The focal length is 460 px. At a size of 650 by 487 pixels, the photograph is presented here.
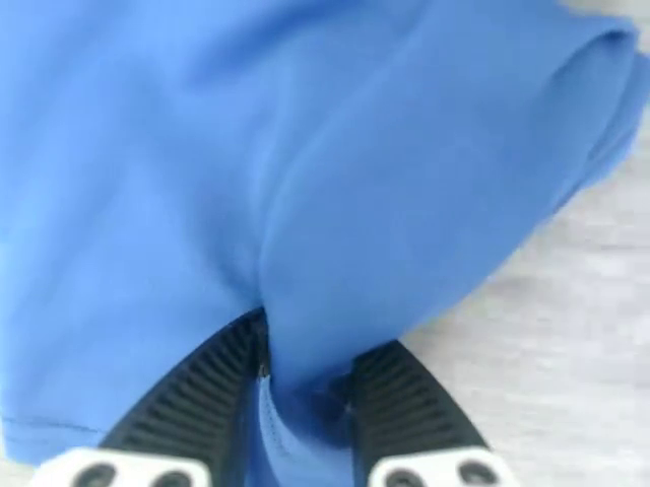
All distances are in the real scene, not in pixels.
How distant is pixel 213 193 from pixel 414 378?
3.21 inches

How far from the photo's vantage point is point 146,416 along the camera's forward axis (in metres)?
0.086

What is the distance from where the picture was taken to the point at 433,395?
94mm

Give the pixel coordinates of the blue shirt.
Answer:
(305,153)

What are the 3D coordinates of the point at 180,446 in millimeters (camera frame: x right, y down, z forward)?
(-24, 36, 81)

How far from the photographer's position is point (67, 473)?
2.75 inches

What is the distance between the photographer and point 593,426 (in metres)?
0.177

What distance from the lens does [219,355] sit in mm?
107

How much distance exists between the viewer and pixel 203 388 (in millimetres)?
96

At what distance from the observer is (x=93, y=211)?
147mm

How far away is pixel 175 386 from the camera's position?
0.312 feet

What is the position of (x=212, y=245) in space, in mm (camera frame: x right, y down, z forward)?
(-34, 2, 146)
